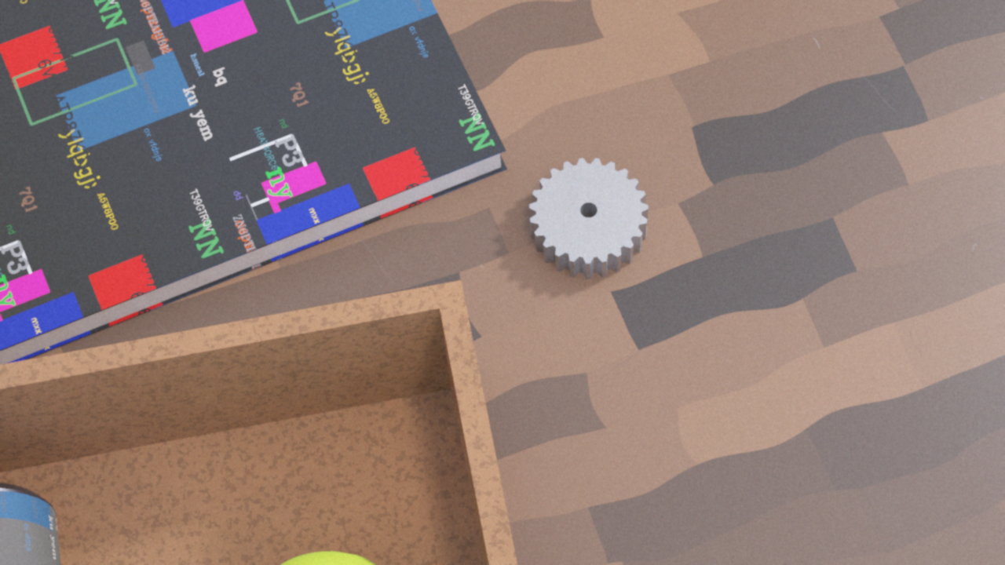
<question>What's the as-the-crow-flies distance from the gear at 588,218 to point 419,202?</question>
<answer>Approx. 6.9 centimeters</answer>
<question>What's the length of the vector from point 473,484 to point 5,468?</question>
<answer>Approx. 18.9 centimeters</answer>
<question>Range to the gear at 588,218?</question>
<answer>Approx. 87.2 centimeters</answer>
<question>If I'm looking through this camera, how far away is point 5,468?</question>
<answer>Approx. 84.5 centimeters</answer>
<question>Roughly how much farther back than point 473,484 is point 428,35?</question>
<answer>Approx. 13.4 centimeters</answer>
